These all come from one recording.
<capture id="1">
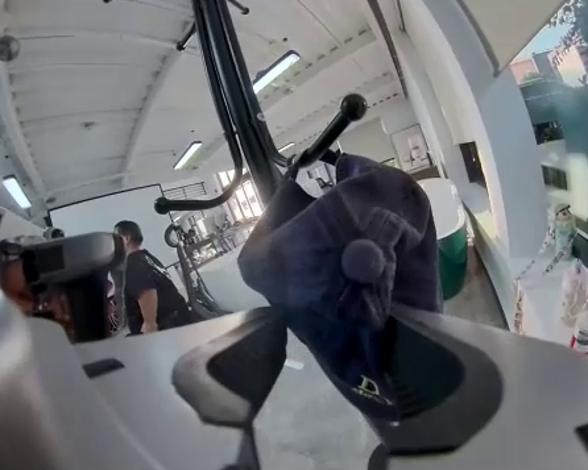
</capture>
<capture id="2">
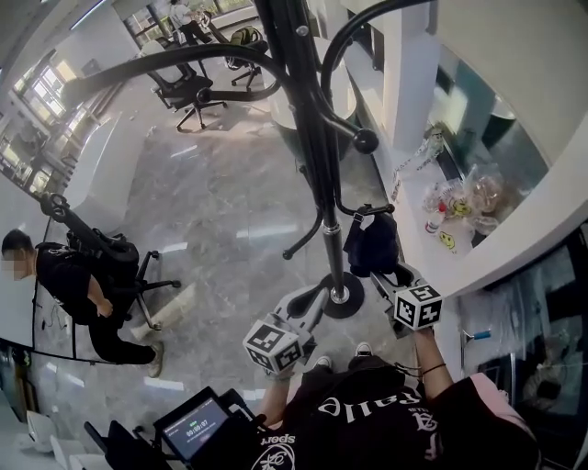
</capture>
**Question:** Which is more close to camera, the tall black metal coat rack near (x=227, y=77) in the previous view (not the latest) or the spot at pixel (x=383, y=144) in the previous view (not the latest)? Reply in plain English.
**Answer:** Measured from the camera, the closer of the tall black metal coat rack near (x=227, y=77) in the previous view (not the latest) and the spot at pixel (x=383, y=144) in the previous view (not the latest) is the tall black metal coat rack near (x=227, y=77) in the previous view (not the latest).

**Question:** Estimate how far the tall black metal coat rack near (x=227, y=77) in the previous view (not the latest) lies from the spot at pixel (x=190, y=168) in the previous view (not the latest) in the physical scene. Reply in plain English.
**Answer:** The direct distance between the spot at pixel (x=190, y=168) in the previous view (not the latest) and the tall black metal coat rack near (x=227, y=77) in the previous view (not the latest) works out to 5.18 m.

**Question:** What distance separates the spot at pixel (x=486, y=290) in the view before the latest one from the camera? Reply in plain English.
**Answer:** The depth of the spot at pixel (x=486, y=290) in the view before the latest one is 0.94 m.

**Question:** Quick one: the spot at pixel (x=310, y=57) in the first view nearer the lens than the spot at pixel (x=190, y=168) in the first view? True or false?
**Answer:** True

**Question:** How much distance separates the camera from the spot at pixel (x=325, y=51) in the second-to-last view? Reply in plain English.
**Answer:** The distance from the camera to the spot at pixel (x=325, y=51) in the second-to-last view is 2.26 m.

